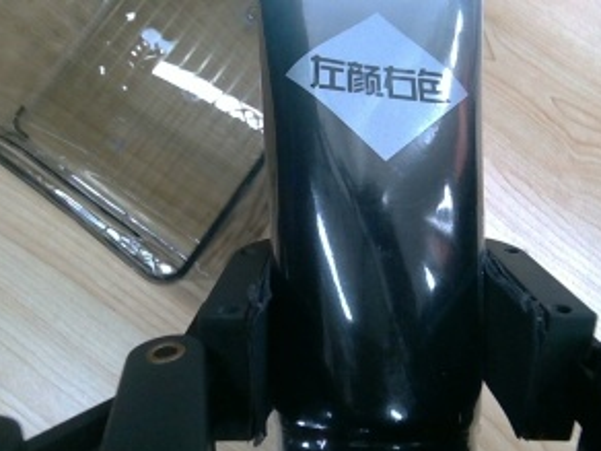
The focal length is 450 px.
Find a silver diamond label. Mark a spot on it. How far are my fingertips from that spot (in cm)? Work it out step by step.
Where the fingertips would meet: pixel (372, 272), depth: about 11.2 cm
Silver diamond label: pixel (369, 73), depth: about 7.4 cm
Forward = object depth - fingertip depth = 7.4 - 11.2 = -3.8 cm
Right of the fingertips: about -0.3 cm
Down from the fingertips: about -3.5 cm
Total distance = sqrt(forward^2 + right^2 + down^2) = sqrt((-3.8)^2 + (-0.3)^2 + (-3.5)^2) = 5.2 cm
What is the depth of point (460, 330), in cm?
7.7
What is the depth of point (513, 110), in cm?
23.9
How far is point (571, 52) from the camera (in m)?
0.240
